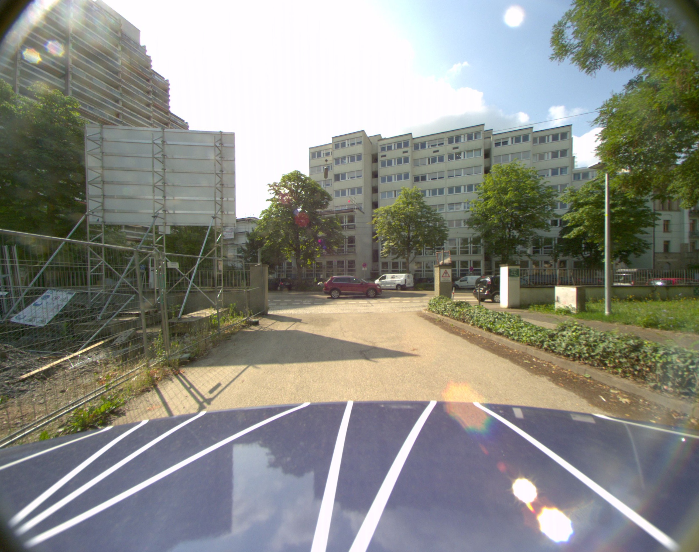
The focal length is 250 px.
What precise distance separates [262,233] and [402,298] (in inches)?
613

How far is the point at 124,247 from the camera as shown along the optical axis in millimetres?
40441

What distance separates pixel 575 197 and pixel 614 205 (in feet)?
8.20

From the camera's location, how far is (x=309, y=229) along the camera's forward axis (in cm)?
2775

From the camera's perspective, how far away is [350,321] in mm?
9523

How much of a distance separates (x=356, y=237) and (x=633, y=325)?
31.4m

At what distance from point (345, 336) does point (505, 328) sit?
155 inches

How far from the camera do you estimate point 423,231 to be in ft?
91.4

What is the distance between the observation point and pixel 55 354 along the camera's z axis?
217 inches

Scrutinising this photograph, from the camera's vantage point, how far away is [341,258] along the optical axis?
38181 millimetres

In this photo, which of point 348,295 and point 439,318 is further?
point 348,295

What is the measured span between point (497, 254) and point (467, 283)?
9.24m

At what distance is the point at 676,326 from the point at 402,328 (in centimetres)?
621

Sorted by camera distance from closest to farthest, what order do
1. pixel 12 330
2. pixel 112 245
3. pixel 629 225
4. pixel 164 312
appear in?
pixel 12 330 → pixel 164 312 → pixel 629 225 → pixel 112 245

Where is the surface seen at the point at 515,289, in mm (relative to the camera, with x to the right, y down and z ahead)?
(6559, 432, 9791)

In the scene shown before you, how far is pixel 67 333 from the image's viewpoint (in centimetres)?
613

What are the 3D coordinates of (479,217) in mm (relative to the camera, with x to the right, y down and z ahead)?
(16455, -7888, 31538)

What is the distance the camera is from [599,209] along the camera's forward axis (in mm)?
13827

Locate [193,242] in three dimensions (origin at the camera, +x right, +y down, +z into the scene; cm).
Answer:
(-1808, -418, 2816)

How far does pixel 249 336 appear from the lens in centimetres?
679

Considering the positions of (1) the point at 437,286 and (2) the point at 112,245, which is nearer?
(1) the point at 437,286

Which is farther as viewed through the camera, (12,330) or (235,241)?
(235,241)

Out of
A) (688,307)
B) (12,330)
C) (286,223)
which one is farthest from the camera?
(286,223)
